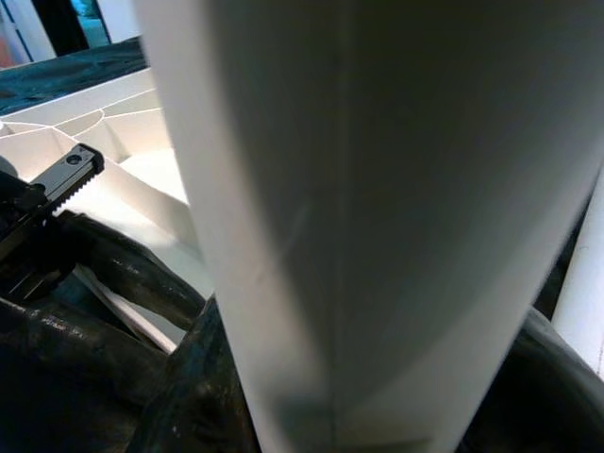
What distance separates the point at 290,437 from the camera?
2.41 inches

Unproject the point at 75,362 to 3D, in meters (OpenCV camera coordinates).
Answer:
(-0.072, 0.045, 0.121)

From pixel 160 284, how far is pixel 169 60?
0.11 metres

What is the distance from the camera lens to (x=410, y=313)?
0.05 metres

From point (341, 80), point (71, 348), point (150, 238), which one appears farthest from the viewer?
point (150, 238)

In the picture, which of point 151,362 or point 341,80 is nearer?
point 341,80

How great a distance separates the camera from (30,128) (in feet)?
0.81

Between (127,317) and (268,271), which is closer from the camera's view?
(268,271)

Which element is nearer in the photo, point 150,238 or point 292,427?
point 292,427

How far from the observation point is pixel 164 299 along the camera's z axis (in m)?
0.14

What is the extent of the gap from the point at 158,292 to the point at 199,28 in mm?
121

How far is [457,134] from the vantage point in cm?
3.9

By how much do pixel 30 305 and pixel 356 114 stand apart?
0.13m

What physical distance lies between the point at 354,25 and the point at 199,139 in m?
0.02

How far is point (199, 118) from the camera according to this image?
4.6 centimetres

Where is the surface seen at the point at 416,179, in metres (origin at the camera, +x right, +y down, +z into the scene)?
(0.012, -0.004, 0.041)

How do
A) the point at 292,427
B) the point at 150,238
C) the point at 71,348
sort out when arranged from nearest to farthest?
the point at 292,427 < the point at 71,348 < the point at 150,238

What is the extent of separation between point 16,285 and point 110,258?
1.20 inches

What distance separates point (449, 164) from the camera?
4.0 centimetres

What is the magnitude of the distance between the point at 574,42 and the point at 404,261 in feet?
0.09

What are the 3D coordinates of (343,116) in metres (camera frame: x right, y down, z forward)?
(0.004, -0.011, 0.039)

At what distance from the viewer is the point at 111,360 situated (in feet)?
0.40

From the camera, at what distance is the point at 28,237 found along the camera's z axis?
136 millimetres
